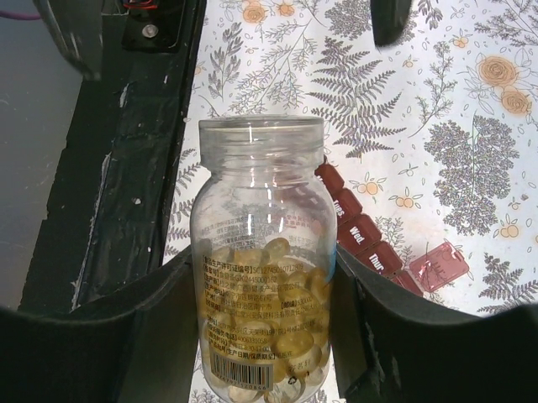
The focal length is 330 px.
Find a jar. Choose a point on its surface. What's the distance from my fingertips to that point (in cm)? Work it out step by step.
Where the fingertips would meet: pixel (266, 247), depth ≈ 14.9 cm
Jar: pixel (264, 216), depth ≈ 9.8 cm
Ahead = object depth - fingertip depth = 9.8 - 14.9 = -5.1 cm
Right of the fingertips ≈ 0.0 cm
Down from the fingertips ≈ -1.6 cm
Straight-line distance = √(ahead² + right² + down²) = √((-5.1)² + 0.0² + (-1.6)²) = 5.3 cm
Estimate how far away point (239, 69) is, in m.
0.374
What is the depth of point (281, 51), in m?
0.378
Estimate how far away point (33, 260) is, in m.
0.319
